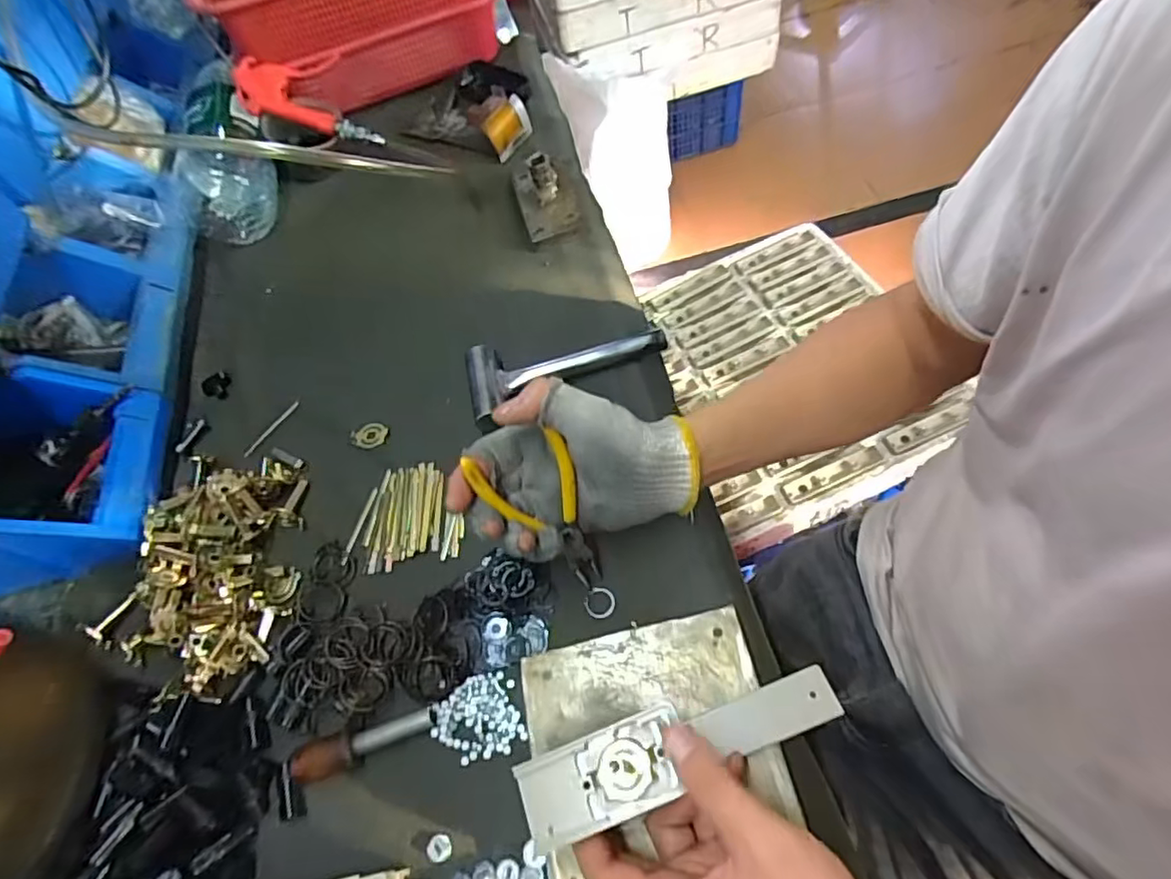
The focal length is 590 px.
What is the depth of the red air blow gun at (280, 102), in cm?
71.4
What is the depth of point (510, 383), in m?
0.516
